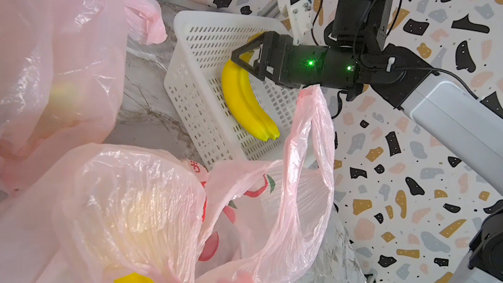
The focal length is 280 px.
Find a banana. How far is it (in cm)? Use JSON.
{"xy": [247, 110], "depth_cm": 50.1}
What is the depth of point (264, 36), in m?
0.426
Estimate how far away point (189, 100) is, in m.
0.406
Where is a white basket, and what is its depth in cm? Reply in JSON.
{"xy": [211, 34], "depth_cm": 44.6}
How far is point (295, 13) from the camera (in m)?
0.442
